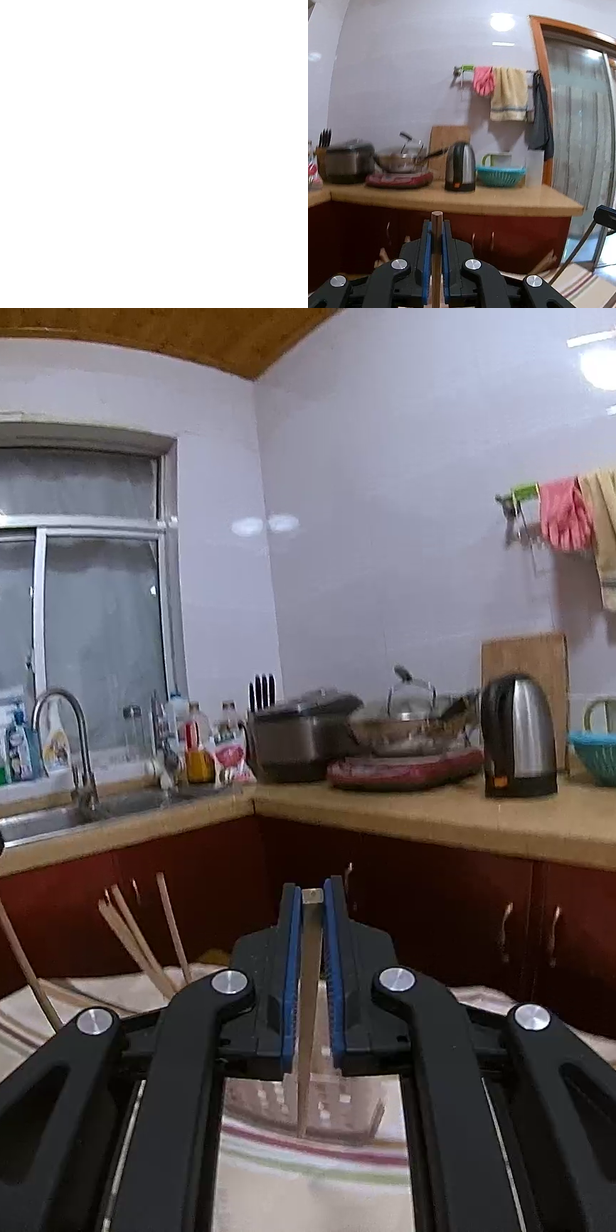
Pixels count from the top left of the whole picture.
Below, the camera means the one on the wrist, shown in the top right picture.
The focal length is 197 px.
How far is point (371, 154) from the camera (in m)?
1.09
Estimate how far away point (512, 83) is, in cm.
103.4
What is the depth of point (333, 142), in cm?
146.1
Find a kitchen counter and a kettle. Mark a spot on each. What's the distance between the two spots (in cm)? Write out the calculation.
Kitchen counter: pixel (468, 196), depth ≈ 81.2 cm
Kettle: pixel (461, 167), depth ≈ 85.4 cm
Difference in the image plane ≈ 13.1 cm
Depth difference = 85.4 − 81.2 = 4.2 cm
Distance = √(difference in the image plane² + depth difference²) = √(13.1² + 4.2²) = 13.8 cm
